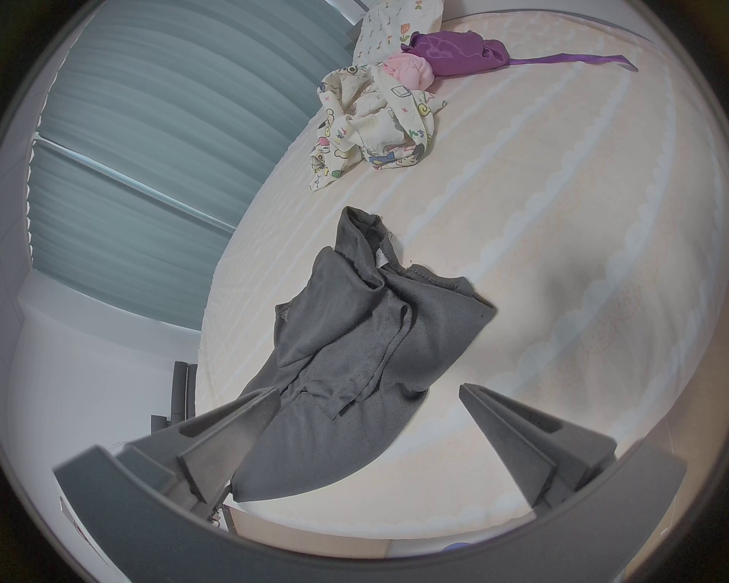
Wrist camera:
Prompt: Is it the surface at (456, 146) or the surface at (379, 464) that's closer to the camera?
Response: the surface at (379, 464)

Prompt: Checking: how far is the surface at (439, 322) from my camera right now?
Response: 12.6 centimeters

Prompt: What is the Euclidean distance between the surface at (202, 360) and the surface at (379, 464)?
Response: 105.1 centimeters

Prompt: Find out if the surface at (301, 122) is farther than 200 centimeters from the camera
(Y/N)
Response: N

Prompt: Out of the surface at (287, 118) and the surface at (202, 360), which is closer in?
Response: the surface at (202, 360)

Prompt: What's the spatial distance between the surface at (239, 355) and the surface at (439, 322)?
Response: 48.0 centimeters

